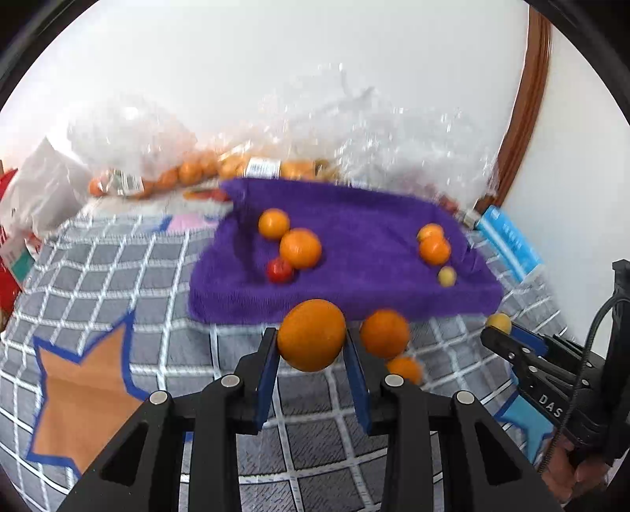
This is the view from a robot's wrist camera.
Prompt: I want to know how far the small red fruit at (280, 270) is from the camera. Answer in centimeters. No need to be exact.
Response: 21 cm.

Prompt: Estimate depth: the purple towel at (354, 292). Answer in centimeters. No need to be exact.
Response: 19 cm.

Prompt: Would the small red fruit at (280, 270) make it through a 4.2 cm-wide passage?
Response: Yes.

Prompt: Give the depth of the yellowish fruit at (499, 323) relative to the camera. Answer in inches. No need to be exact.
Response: 6 in.

